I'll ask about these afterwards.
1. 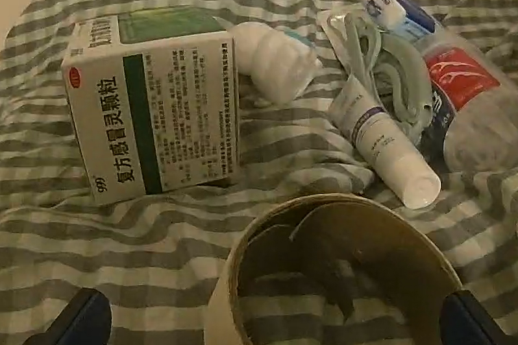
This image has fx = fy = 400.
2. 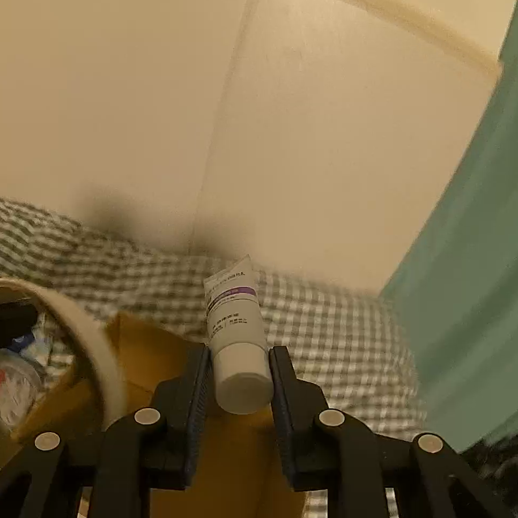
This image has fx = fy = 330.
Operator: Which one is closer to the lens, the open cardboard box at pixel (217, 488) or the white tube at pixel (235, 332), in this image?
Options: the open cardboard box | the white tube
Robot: the white tube
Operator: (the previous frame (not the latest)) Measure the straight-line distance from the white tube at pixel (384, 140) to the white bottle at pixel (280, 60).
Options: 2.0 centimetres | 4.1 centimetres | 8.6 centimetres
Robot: 8.6 centimetres
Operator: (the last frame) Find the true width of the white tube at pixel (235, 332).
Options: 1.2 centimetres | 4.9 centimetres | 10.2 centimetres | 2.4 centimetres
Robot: 2.4 centimetres
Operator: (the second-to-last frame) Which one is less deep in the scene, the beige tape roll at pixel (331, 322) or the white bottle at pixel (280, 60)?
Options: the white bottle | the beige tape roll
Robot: the beige tape roll
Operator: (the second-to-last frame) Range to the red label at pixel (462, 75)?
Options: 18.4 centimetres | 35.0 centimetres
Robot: 18.4 centimetres
